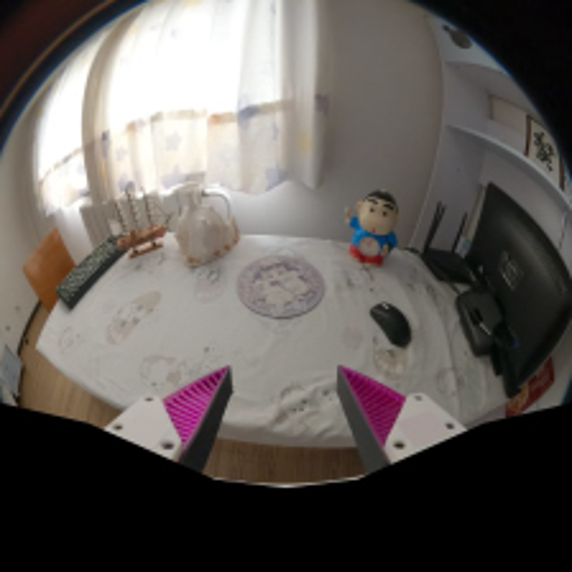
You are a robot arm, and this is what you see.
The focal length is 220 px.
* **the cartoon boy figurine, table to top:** 21.0 centimeters.
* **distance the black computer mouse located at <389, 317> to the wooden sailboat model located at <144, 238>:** 73.9 centimeters.
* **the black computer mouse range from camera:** 47.5 centimeters.
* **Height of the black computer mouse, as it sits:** 3.4 centimeters.
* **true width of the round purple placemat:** 21.6 centimeters.
